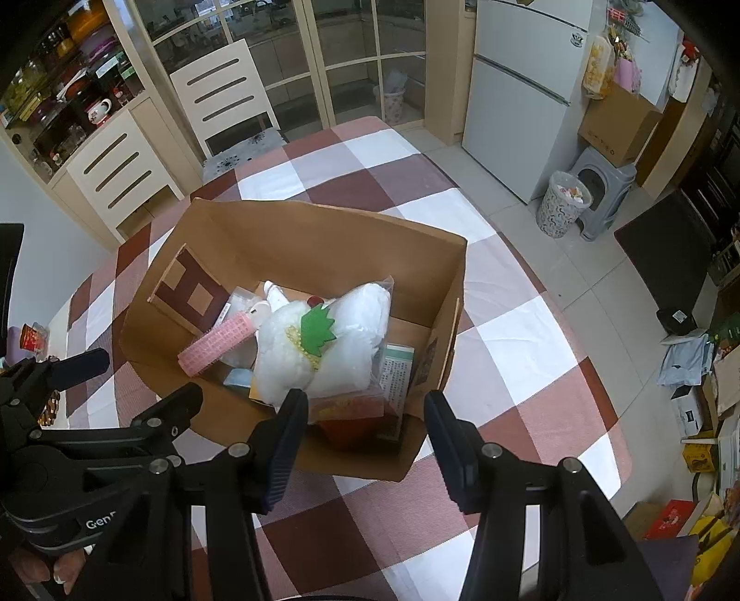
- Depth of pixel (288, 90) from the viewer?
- 142.6 centimetres
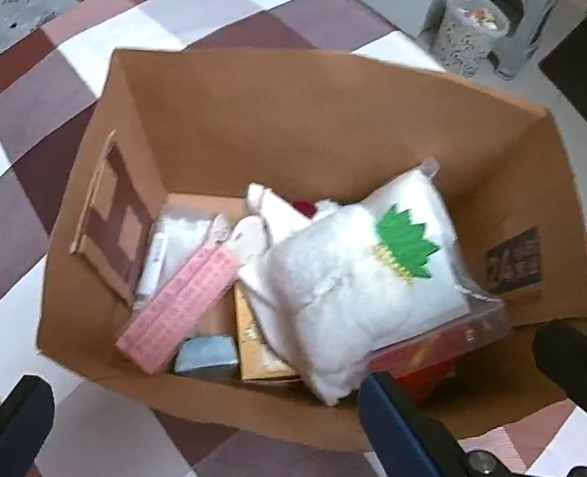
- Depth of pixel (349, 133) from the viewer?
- 22.5 centimetres
